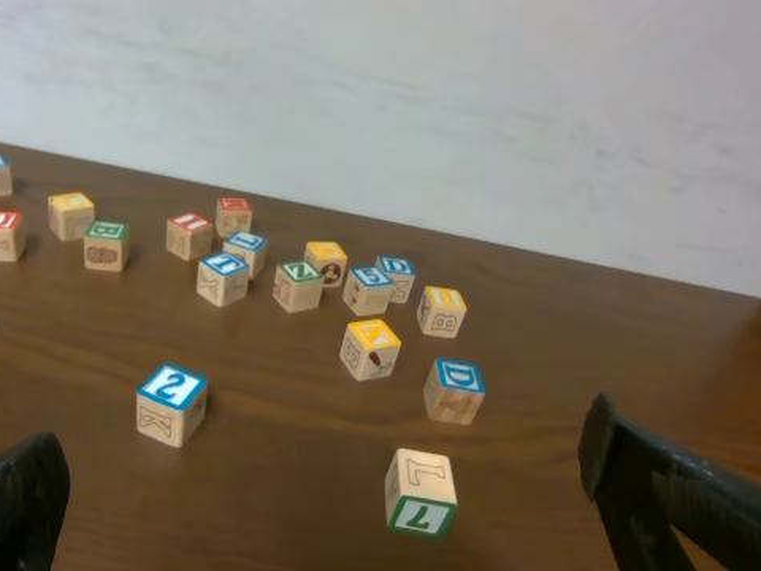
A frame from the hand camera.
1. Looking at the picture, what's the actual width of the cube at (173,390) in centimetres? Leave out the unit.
4.0
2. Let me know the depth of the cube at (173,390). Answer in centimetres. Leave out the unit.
28.7
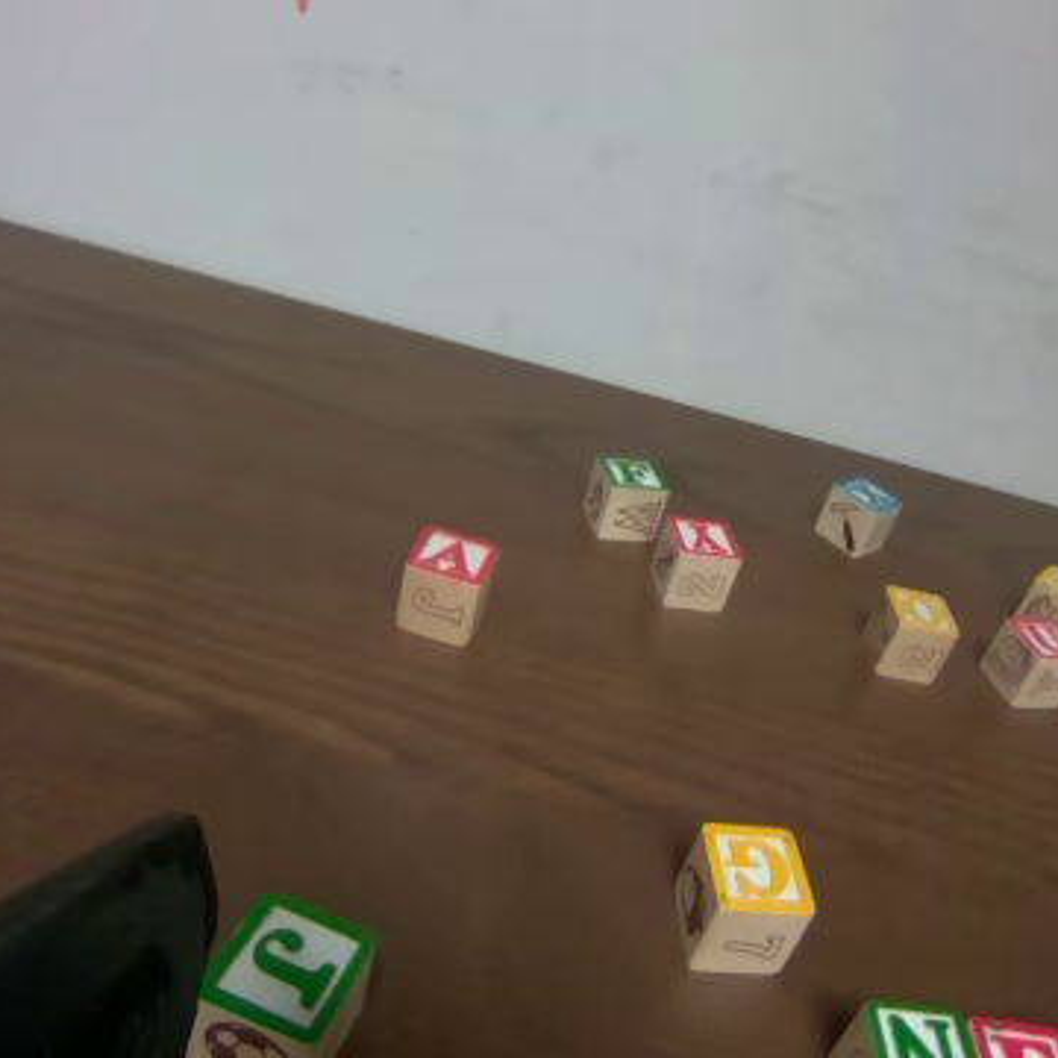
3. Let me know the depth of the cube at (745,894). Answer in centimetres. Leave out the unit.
27.2
